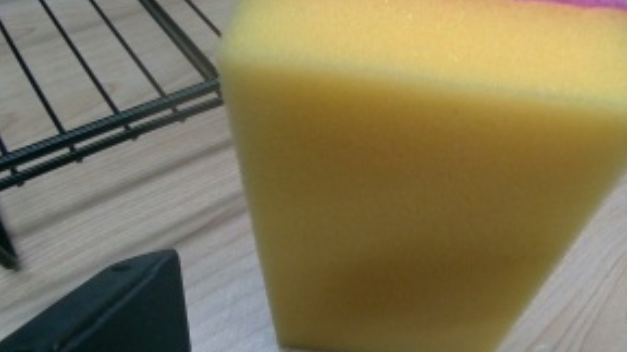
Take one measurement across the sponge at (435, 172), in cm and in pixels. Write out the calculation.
Real span ≈ 6.7 cm
Opposite edges: (242, 172), (621, 172)
Span in the image = 621 - 242 = 379 px
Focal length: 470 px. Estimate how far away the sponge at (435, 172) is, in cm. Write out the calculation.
Depth = focal length * real span / span in the image = 470 * 6.7 / 379 = 8.3 cm
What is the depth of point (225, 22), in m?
0.256
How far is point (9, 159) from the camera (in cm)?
13.3
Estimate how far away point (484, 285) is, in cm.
11.4
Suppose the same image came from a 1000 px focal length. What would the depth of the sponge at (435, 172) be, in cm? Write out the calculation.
Depth = focal length * real span / span in the image = 1000 * 6.7 / 379 = 17.7 cm
